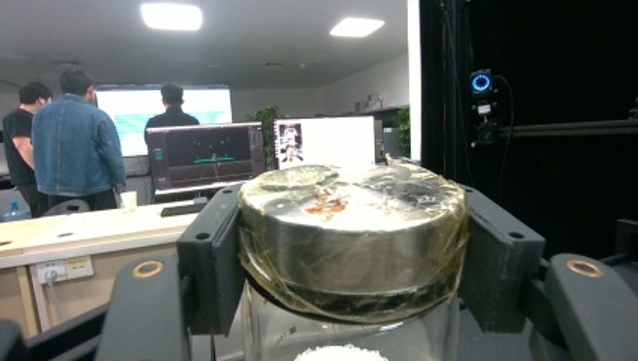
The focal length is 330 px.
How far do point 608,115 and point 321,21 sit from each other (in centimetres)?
317.8

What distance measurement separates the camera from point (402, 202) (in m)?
0.075

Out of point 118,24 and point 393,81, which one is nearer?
point 118,24

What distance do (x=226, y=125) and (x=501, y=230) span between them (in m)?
1.853

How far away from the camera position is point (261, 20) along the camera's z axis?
3317 mm

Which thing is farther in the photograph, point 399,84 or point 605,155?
point 399,84

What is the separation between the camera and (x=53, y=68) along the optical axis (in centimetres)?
374.5

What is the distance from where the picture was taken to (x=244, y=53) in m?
4.011

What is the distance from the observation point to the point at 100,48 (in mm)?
3482

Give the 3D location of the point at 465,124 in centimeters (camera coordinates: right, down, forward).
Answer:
(51.4, -20.0, 113.6)

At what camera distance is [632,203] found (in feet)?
2.713

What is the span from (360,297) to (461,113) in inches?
47.21

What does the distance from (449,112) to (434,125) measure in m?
0.069

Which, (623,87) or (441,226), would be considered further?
(623,87)

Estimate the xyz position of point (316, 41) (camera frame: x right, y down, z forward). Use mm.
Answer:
(-17, -1701, 3961)

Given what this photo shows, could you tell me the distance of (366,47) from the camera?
14.142 ft

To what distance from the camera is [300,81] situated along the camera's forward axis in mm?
5253
